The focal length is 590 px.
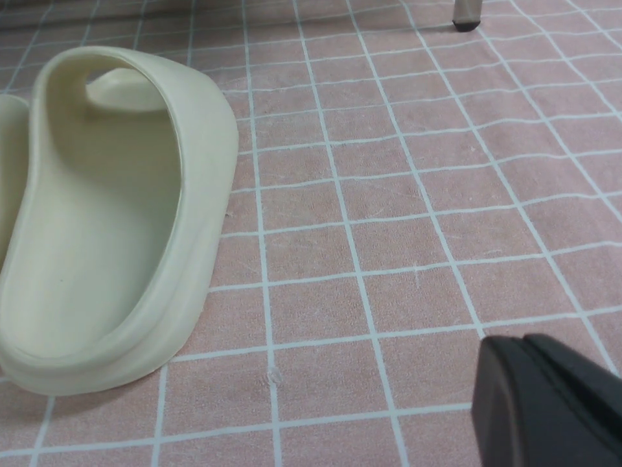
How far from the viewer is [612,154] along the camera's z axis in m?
0.368

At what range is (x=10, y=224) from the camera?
0.307 m

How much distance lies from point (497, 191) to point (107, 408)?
0.241 m

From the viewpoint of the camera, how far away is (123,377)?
0.251m

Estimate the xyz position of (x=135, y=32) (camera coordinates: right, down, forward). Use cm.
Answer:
(-16.2, -18.5, 54.0)

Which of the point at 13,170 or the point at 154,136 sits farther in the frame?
the point at 154,136

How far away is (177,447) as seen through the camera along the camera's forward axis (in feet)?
0.786

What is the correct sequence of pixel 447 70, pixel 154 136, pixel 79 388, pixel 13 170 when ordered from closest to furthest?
pixel 79 388 → pixel 13 170 → pixel 154 136 → pixel 447 70

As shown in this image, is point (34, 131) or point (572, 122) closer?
point (34, 131)

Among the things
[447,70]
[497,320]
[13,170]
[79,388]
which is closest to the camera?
[79,388]

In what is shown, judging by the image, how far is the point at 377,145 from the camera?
38.8cm

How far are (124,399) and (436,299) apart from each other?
0.504 feet

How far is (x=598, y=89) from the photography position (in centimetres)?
42.5

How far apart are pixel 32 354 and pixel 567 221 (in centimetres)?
27.5

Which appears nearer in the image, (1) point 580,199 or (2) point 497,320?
(2) point 497,320

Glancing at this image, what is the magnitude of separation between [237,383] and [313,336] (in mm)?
42

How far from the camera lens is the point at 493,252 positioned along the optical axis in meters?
0.312

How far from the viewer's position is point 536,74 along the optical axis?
44.5cm

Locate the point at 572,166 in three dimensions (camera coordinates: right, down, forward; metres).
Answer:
(0.156, -0.040, 0.361)

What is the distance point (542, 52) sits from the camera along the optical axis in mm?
470

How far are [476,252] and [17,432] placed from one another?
23.5 centimetres

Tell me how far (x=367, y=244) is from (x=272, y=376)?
9.5 cm

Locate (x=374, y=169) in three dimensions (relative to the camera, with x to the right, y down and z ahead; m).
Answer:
(0.039, -0.040, 0.371)
